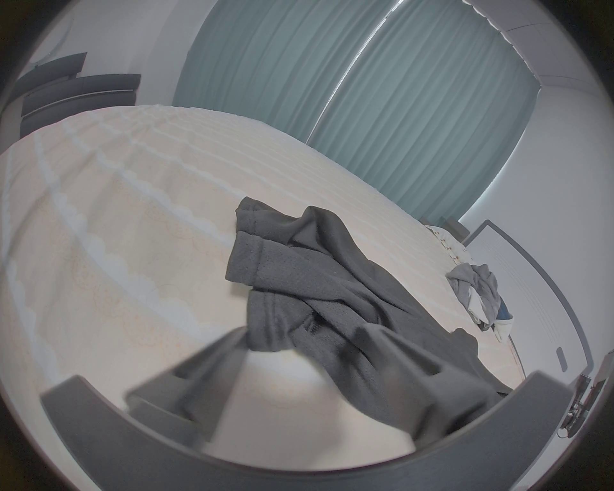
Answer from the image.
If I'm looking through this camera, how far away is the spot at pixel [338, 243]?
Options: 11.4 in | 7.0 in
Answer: 7.0 in
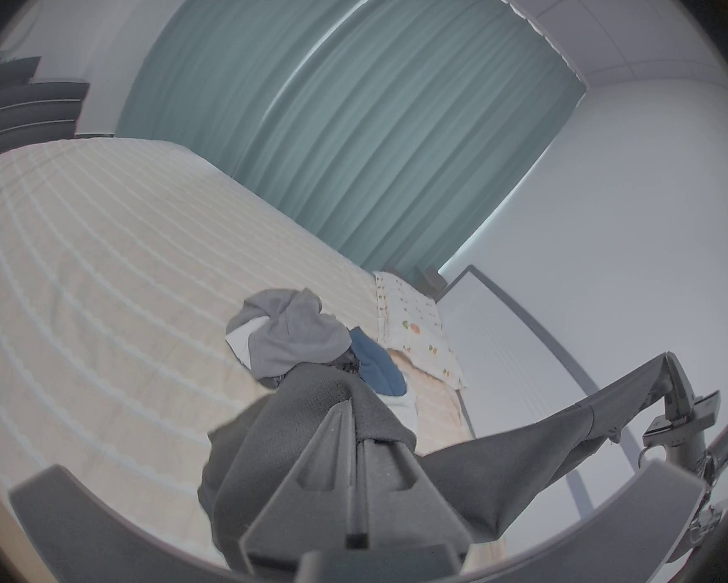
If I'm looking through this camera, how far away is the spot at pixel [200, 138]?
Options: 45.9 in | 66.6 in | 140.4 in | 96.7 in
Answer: 45.9 in
